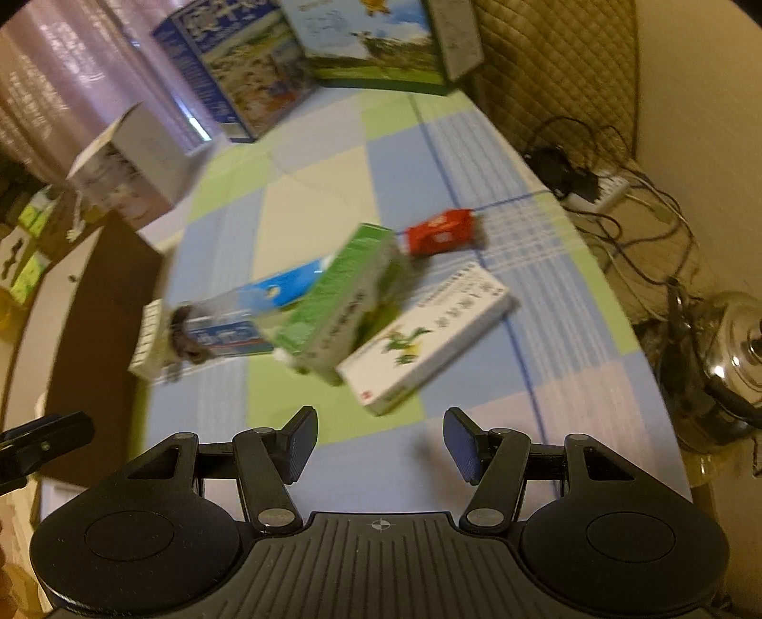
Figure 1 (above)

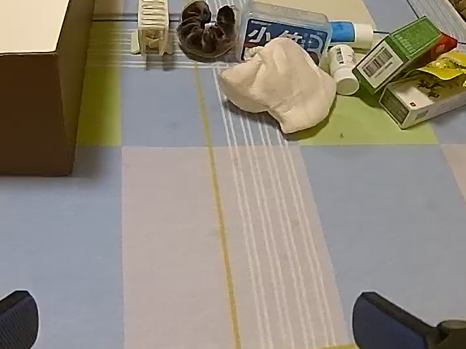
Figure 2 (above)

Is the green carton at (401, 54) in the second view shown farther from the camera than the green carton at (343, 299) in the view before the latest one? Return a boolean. true
